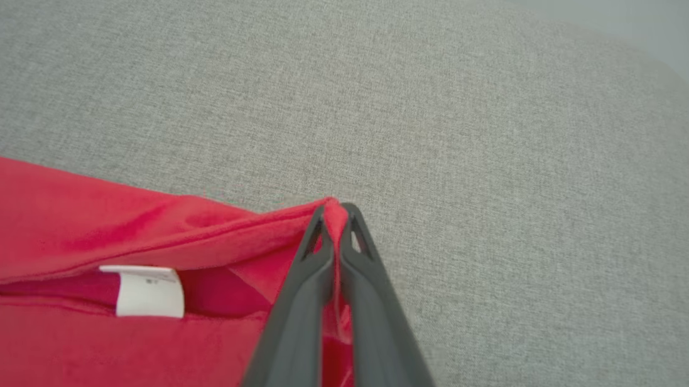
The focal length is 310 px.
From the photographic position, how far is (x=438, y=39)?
0.777 feet

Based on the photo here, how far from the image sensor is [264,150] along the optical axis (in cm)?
17.0

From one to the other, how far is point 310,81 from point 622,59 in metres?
0.296

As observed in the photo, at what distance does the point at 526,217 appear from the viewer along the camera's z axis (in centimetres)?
19.1

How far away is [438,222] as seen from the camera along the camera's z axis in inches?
6.98

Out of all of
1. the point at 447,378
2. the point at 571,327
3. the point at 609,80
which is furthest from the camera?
the point at 609,80

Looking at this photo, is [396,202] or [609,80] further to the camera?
[609,80]

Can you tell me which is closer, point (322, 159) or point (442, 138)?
point (322, 159)

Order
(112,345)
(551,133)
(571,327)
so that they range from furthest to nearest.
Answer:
(551,133) > (571,327) > (112,345)

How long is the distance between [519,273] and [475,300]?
32 millimetres

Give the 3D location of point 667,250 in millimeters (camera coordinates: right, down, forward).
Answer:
(213, 38, 209)

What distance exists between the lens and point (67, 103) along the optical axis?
6.18 inches

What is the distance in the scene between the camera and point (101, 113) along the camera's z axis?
0.521ft

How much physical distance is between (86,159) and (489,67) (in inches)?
10.54

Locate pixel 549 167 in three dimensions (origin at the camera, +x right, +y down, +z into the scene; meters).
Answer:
(0.134, -0.017, 0.210)

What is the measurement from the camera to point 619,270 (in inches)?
7.63

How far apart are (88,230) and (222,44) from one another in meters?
0.134

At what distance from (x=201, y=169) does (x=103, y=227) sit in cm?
5.2

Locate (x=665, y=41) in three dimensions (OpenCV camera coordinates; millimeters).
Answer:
(559, -266, 538)

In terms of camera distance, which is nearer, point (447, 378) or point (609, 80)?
point (447, 378)

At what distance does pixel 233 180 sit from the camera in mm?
160

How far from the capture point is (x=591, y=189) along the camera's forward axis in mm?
211

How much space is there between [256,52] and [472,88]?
150 millimetres
